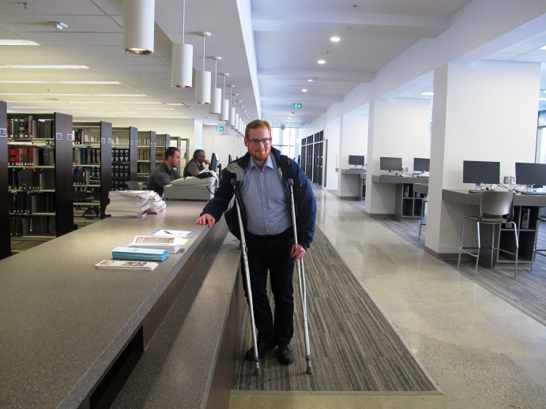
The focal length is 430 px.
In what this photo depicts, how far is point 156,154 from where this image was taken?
12.1 meters

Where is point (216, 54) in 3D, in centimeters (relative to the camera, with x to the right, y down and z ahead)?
(-82, -220, 624)

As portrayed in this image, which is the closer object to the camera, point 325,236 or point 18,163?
point 18,163

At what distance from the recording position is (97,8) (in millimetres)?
4383

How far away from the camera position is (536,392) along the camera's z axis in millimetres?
2775

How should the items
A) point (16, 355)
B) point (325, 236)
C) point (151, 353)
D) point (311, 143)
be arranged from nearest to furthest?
point (16, 355) → point (151, 353) → point (325, 236) → point (311, 143)

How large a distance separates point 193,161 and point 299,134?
960 inches

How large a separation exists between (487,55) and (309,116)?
16.3 m

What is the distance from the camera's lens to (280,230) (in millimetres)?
2803

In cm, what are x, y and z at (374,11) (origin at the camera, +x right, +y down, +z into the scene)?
(146, -277, 611)

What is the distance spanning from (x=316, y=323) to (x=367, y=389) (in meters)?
1.10

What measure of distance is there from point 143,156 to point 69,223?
14.3ft

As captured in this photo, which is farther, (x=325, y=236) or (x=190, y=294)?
(x=325, y=236)

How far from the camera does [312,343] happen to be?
340 cm

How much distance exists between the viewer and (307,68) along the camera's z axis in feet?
32.8

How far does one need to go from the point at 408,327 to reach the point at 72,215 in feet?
18.6

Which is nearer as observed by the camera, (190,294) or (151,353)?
(151,353)

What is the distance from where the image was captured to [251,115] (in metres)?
16.5

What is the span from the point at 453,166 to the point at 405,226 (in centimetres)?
339

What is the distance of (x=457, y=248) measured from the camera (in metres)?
6.49

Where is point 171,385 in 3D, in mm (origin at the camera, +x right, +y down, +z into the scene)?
(-376, 670, 1570)

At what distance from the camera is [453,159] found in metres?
6.26

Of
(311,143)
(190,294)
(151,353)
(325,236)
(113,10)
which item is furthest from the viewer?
(311,143)
